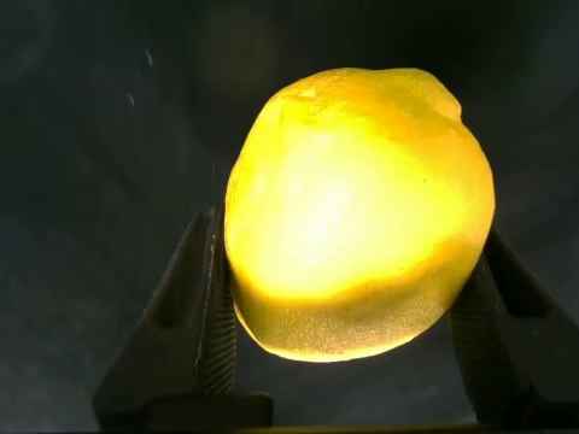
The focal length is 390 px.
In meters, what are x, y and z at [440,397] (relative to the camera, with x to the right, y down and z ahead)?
(0.090, 0.108, 0.229)

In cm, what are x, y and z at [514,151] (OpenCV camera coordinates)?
(8.4, -2.5, 14.2)

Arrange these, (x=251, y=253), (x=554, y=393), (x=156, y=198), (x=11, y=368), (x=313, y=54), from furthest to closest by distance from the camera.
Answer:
1. (x=11, y=368)
2. (x=156, y=198)
3. (x=313, y=54)
4. (x=251, y=253)
5. (x=554, y=393)

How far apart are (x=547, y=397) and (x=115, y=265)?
0.144 m

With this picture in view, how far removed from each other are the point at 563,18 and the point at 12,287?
8.59 inches

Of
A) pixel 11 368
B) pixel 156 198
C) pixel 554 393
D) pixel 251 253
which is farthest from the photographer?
pixel 11 368

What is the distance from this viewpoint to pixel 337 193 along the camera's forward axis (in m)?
0.077

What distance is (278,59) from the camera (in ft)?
0.375

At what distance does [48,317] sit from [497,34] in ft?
0.653

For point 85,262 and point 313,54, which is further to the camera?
point 85,262

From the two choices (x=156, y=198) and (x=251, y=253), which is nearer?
(x=251, y=253)

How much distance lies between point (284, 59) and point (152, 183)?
0.061m

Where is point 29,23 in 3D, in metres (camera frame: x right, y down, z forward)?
(-0.071, -0.053, 0.107)

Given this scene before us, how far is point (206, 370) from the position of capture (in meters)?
0.079

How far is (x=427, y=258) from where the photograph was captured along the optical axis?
3.22 inches

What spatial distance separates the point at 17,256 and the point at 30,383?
0.075 meters

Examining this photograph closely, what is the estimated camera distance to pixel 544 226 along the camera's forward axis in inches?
6.48

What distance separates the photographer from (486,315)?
8.2 centimetres

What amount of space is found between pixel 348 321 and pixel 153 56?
90mm

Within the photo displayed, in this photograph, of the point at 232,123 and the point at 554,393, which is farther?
the point at 232,123

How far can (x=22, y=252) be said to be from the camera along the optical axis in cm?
14.8

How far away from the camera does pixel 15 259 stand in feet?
0.489

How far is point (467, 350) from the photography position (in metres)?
0.091
